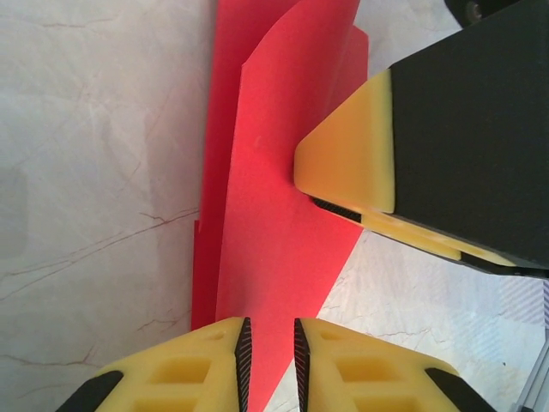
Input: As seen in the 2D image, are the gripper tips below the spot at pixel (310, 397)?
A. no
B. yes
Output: A.
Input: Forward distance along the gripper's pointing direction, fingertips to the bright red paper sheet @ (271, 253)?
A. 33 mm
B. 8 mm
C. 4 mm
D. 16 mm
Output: A.
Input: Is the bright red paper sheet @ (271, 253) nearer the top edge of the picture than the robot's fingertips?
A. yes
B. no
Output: A.
